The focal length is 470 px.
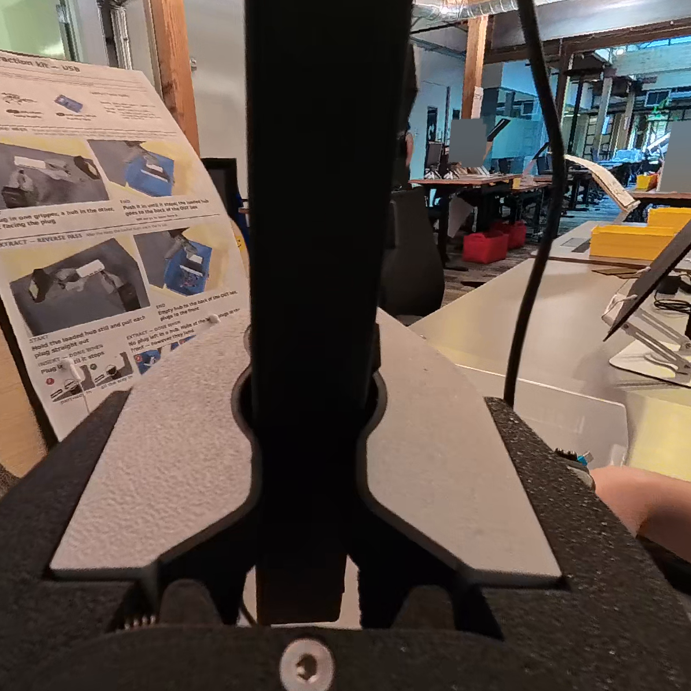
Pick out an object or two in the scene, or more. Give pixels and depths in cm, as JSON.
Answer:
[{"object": "long black hub", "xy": [321, 123], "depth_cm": 6.0}]

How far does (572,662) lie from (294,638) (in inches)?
1.28

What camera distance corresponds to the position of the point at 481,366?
96.2cm

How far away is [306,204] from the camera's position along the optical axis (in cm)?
6.5

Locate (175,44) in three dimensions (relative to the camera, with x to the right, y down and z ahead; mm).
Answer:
(-1057, -1831, 2752)

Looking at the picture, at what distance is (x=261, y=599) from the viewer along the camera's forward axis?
106 millimetres

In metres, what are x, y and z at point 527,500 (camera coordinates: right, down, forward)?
(0.028, 0.024, 0.075)

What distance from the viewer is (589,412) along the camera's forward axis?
25.03 inches

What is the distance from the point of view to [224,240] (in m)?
0.58

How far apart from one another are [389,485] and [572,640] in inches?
1.16

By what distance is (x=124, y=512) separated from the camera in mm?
67

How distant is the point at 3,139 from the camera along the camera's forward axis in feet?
1.40

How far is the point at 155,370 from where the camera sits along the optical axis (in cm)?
9.6
